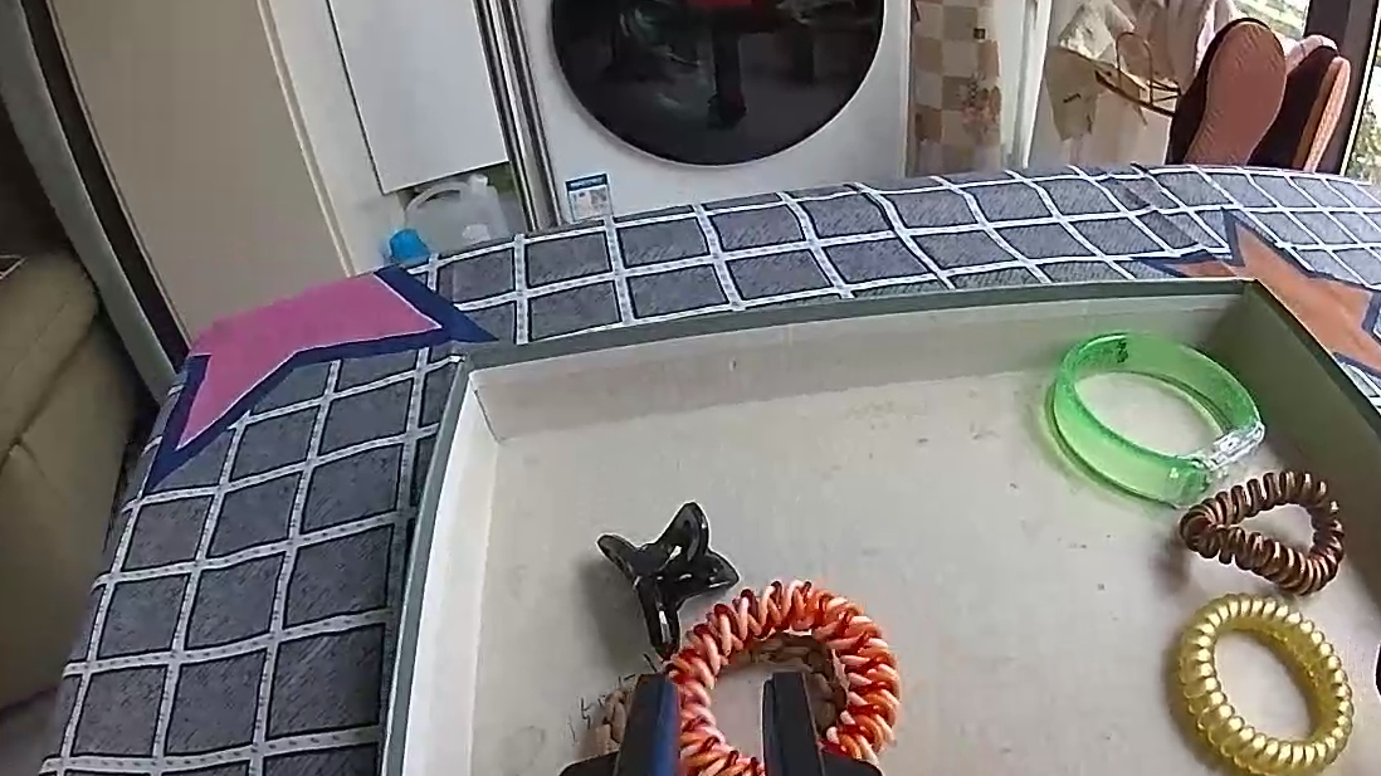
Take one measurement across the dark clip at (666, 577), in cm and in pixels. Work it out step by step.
True span ≈ 2.2 cm
Edge pixels: (636, 594), (713, 552)
Apparent span = √((713 - 636)² + (594 - 552)²) = 88 px
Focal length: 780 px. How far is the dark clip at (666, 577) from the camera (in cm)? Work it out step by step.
Depth = focal length · true span / apparent span = 780 · 2.2 / 88 = 19.5 cm
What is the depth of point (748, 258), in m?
0.321
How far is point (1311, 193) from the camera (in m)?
0.366
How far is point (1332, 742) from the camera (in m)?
0.144
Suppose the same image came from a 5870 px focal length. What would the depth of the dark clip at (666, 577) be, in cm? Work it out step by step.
Depth = focal length · true span / apparent span = 5870 · 2.2 / 88 = 146.8 cm
